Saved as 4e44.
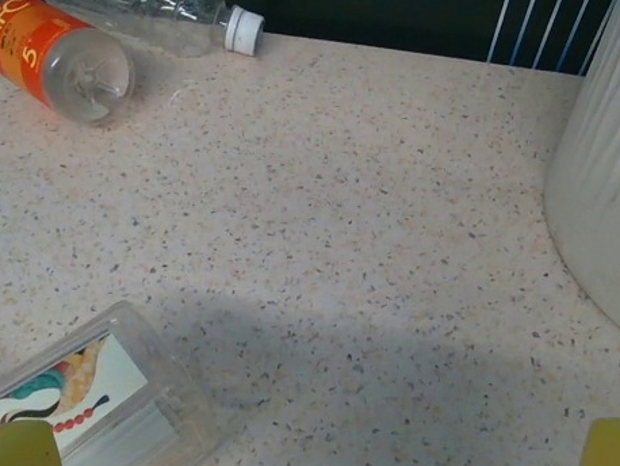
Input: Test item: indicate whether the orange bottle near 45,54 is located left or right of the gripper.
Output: left
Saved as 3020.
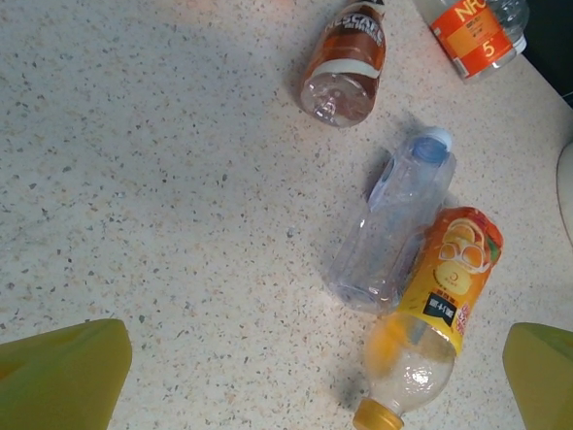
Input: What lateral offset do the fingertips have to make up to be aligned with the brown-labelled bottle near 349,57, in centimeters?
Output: right: 2.2 centimetres
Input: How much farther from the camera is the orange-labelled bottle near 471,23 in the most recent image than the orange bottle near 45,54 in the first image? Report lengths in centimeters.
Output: 10.0 centimetres
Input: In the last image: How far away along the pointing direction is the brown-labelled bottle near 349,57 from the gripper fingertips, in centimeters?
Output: approx. 22.4 centimetres
